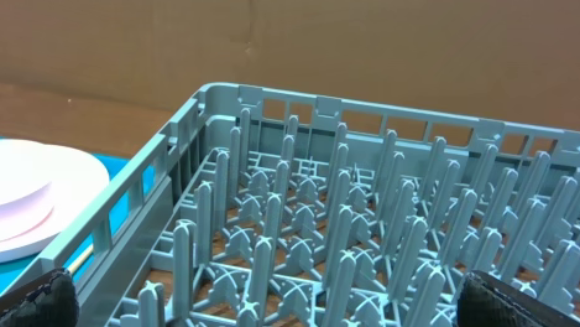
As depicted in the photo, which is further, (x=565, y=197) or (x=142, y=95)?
(x=142, y=95)

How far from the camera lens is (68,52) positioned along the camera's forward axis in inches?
24.55

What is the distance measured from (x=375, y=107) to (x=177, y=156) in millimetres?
230

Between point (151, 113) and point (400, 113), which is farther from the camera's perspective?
point (151, 113)

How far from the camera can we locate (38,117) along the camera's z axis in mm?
567

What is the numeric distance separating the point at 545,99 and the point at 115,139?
57.7 cm

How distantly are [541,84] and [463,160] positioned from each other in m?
0.165

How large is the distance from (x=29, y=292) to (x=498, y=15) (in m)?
0.569

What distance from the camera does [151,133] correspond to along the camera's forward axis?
56.4cm

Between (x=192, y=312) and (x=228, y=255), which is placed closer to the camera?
(x=192, y=312)

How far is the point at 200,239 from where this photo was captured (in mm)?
317

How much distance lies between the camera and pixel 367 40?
542 millimetres

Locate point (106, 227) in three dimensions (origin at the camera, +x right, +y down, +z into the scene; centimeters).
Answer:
(-12.0, 4.2, 25.7)

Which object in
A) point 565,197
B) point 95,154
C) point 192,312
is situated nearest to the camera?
point 192,312

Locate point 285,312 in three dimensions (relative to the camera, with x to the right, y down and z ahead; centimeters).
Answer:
(-0.4, 11.0, 30.2)

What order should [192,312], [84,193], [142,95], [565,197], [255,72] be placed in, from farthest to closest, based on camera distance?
[142,95] → [255,72] → [565,197] → [84,193] → [192,312]

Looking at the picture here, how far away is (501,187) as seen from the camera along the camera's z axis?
398mm

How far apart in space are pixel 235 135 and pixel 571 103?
1.455 ft

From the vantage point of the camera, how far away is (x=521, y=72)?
531 mm

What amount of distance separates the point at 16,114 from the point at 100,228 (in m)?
0.439

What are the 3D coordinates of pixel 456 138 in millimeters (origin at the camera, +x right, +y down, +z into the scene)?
(212, -33, 523)

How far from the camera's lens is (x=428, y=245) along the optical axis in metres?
0.399

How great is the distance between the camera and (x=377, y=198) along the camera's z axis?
45.1 centimetres
